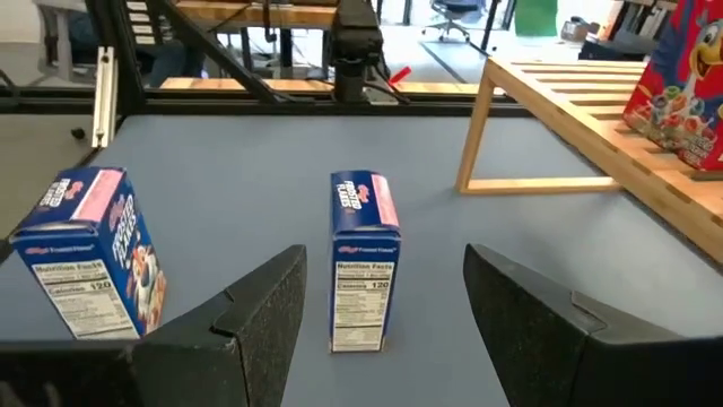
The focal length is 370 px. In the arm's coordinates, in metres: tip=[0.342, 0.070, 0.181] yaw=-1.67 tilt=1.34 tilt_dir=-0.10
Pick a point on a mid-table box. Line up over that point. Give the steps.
Mid-table box: pixel (359, 260)
Going straight down, the gripper lands: below the picture
Offset right in the picture ≈ -0.008 m
Offset up in the picture ≈ 0.088 m
Picture right, in the arm's axes = (cos(yaw), sin(yaw)) = (cos(-1.67), sin(-1.67)) = (-0.099, -0.995)
Picture up, in the arm's axes = (-sin(yaw), cos(yaw)) = (0.995, -0.099)
Move = offset right * picture right + offset up * picture up = -0.008 * (-0.099, -0.995) + 0.088 * (0.995, -0.099) = (0.088, -0.001) m
Goal = tip + move = (0.342, 0.070) + (0.088, -0.001) = (0.430, 0.069) m
Length of the move = sqrt(0.088^2 + (-0.001)^2) = 0.088 m
Lined up before moving (within 0.02 m)? 0.088 >= 0.02, so no
